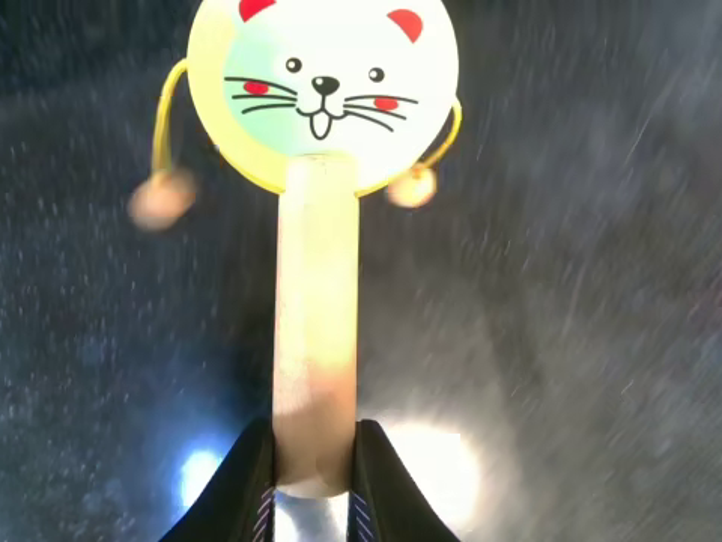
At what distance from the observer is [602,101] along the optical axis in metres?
0.201

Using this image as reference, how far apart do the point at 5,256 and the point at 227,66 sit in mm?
137

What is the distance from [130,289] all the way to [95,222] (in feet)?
0.093

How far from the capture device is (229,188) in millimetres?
180

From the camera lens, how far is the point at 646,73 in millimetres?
204

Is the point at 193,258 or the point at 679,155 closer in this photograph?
the point at 193,258

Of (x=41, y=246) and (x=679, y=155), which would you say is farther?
(x=679, y=155)

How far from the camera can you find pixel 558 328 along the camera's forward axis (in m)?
0.195

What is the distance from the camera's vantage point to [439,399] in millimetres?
186

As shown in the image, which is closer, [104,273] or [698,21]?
[104,273]

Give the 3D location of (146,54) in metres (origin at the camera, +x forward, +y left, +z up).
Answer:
(0.179, 0.081, 0.082)

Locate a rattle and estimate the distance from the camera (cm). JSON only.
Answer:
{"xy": [316, 226], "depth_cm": 9.1}

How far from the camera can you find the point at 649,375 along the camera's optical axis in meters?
0.197

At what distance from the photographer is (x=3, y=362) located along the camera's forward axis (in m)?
0.168

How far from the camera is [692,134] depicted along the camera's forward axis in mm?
208

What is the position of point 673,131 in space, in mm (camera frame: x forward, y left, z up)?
(207, -123, 55)

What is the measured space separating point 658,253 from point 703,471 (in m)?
0.084

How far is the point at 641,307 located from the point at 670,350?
19 mm
